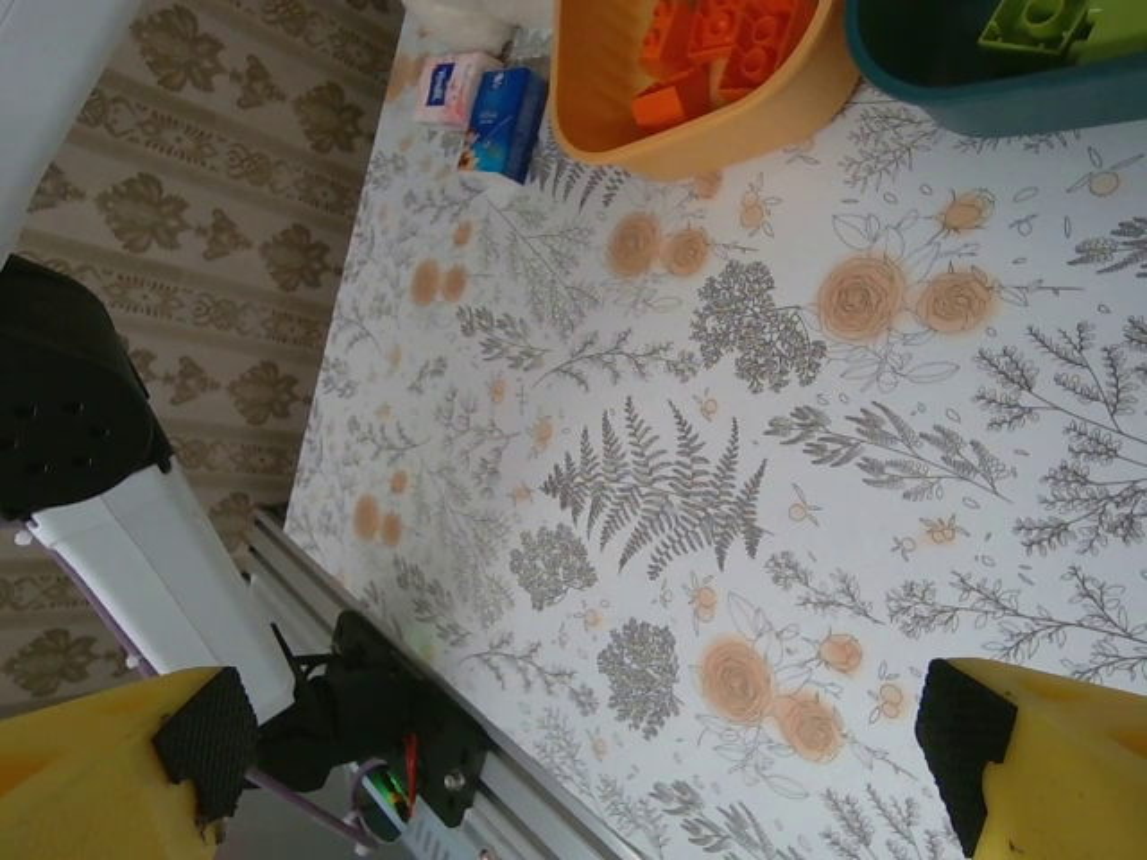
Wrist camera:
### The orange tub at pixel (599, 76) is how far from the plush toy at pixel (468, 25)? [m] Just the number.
0.161

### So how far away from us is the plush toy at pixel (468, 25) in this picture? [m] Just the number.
0.505

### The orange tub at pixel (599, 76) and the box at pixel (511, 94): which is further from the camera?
box

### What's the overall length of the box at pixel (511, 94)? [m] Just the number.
0.075

